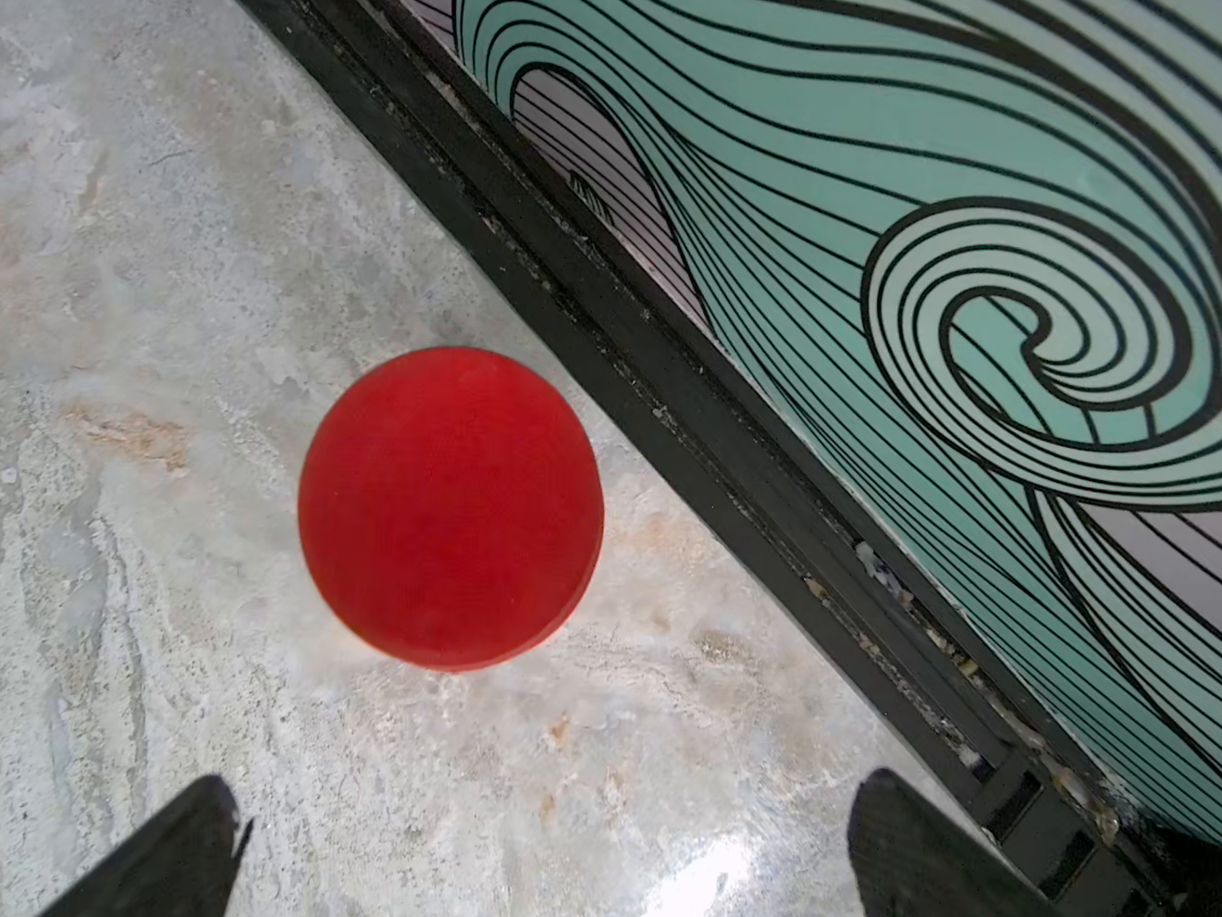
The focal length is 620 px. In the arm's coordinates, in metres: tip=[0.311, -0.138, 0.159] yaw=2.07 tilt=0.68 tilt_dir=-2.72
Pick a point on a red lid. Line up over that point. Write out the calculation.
Red lid: pixel (450, 509)
Spot straight below the gripper: (508, 680)
Gap right in the image ≈ -0.018 m
Gap up in the image ≈ 0.047 m
Image right, in the arm's axes = (cos(yaw), sin(yaw)) = (cos(2.07), sin(2.07)) = (-0.479, 0.878)
Image up, in the arm's axes = (-sin(yaw), cos(yaw)) = (-0.878, -0.479)
Move = gap right * image right + gap up * image up = -0.018 * (-0.479, 0.878) + 0.047 * (-0.878, -0.479) = (-0.033, -0.038) m
New position = tip + move = (0.311, -0.138) + (-0.033, -0.038) = (0.278, -0.176) m
Distance to move = sqrt((-0.033)^2 + (-0.038)^2) = 0.050 m
Lined up before moving (within 0.02 m)? 0.050 >= 0.02, so no
